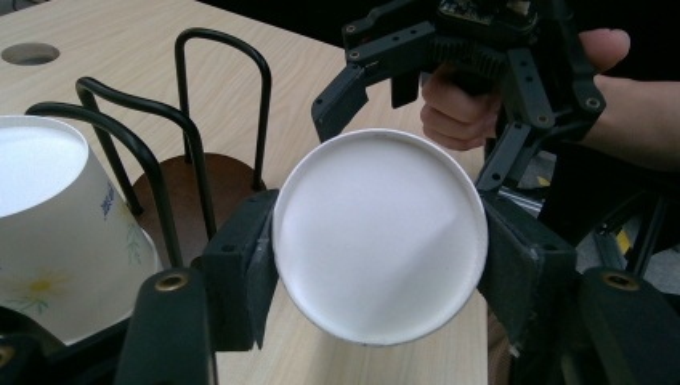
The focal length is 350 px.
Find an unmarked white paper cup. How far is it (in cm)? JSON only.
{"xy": [380, 236], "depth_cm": 8.5}
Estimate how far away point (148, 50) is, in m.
0.425
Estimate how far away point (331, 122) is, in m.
0.172
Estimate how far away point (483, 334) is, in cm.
26.0
